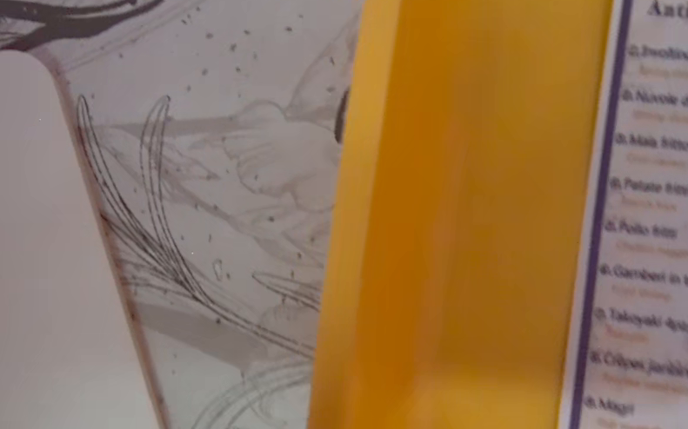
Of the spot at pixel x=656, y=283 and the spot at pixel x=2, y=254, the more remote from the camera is the spot at pixel x=2, y=254.
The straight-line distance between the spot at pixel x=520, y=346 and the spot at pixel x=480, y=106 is 7 cm.
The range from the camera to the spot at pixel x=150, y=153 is 21 cm.
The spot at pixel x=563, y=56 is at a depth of 19 cm.
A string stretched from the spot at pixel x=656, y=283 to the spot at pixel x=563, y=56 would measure 7 cm.
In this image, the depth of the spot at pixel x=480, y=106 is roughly 19 cm.
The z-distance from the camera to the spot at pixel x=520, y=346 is 18 cm.
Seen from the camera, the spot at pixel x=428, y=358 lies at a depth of 18 cm.
